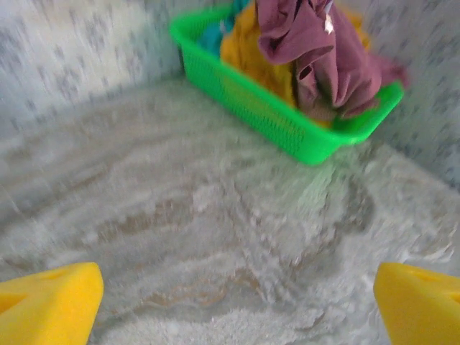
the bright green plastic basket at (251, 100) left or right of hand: right
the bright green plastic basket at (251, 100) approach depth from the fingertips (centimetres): 36.3
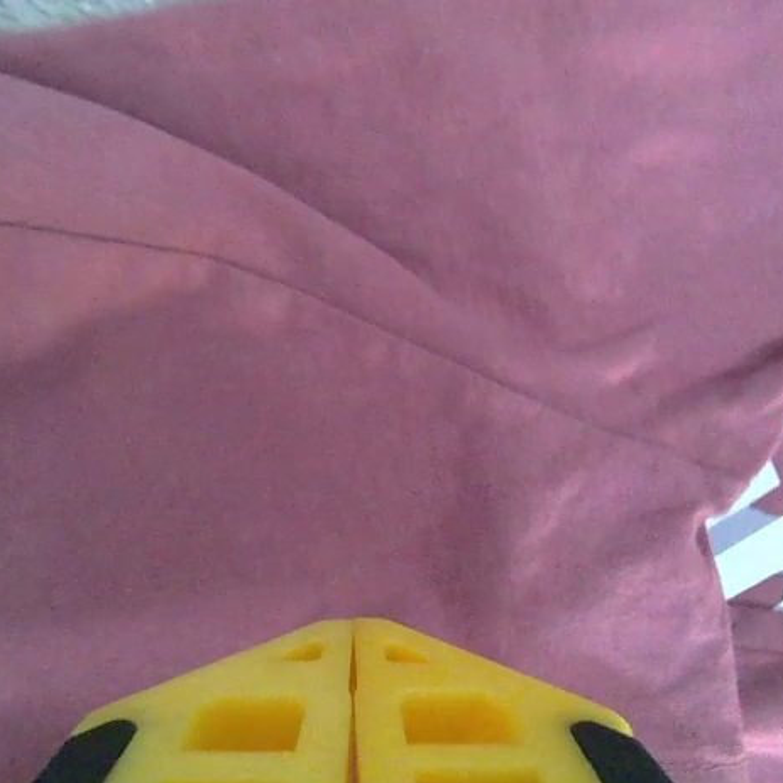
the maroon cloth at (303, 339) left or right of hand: left
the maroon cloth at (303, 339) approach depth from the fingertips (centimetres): 6.6
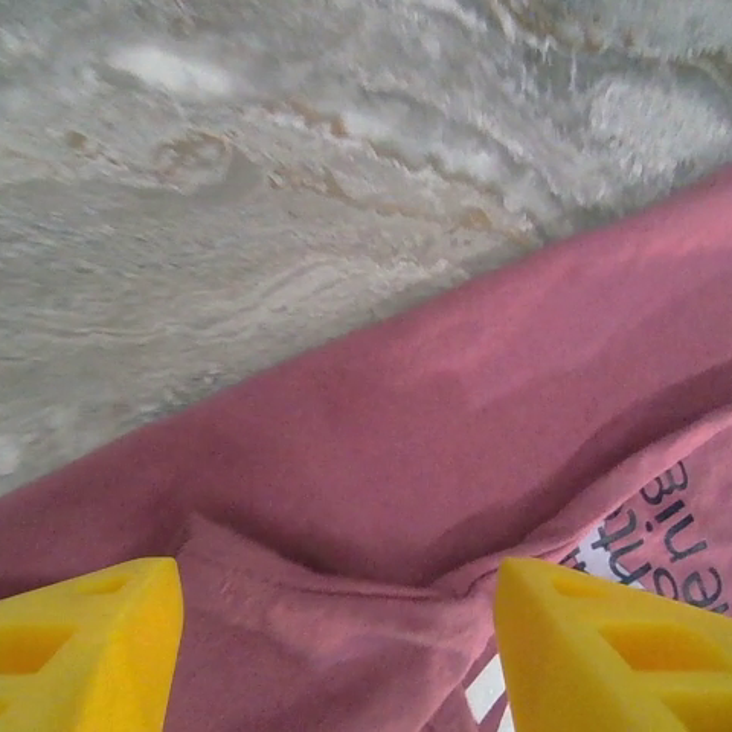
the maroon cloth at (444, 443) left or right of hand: right
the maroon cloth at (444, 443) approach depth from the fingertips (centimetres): 8.1
